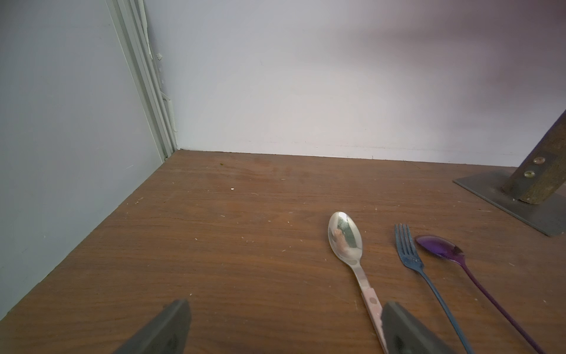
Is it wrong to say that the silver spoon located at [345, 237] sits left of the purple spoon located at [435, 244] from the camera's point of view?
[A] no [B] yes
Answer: A
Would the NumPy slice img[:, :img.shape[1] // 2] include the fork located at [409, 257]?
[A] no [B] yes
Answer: A
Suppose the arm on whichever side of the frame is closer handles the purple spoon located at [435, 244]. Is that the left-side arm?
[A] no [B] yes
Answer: A
